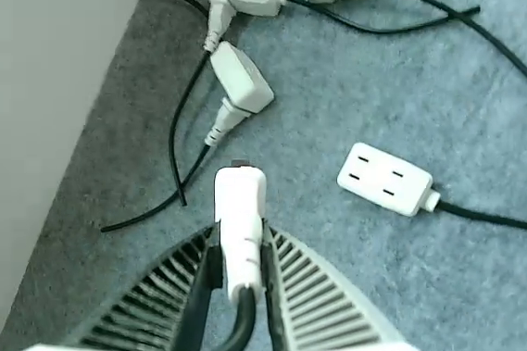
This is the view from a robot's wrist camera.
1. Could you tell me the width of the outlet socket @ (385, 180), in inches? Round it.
1 inch.
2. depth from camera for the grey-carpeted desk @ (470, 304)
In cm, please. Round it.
24 centimeters.
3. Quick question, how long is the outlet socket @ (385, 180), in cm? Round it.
6 centimeters.
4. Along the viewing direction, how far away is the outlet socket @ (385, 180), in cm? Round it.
25 centimeters.
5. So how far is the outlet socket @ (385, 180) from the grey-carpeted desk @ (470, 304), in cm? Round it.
8 centimeters.
